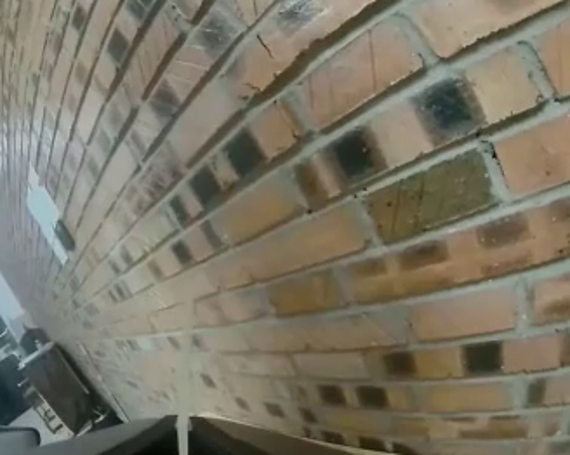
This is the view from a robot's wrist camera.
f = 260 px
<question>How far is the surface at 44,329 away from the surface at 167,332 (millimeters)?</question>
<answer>approx. 3222 mm</answer>
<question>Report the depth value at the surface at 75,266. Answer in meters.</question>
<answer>approx. 0.690 m</answer>
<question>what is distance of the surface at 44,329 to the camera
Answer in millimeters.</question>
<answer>approx. 2136 mm</answer>
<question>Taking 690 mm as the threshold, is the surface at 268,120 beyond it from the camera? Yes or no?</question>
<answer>no</answer>
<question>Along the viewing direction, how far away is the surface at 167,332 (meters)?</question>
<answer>approx. 0.545 m</answer>
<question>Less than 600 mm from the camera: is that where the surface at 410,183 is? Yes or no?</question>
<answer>yes</answer>
